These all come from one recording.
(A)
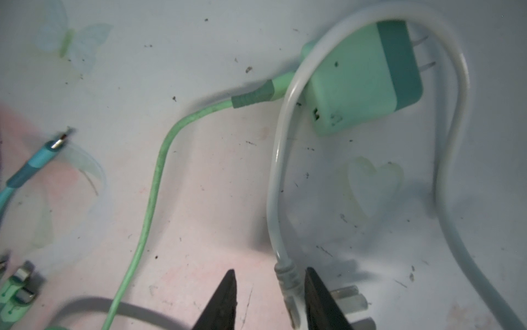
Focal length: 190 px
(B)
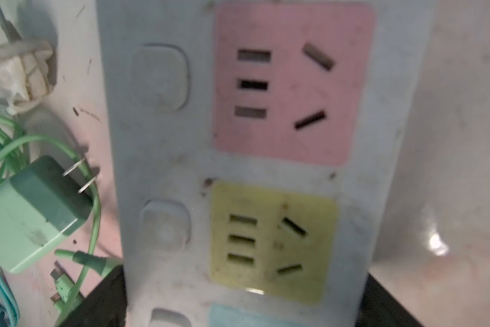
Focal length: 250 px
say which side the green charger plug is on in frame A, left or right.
right
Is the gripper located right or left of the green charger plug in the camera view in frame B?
right
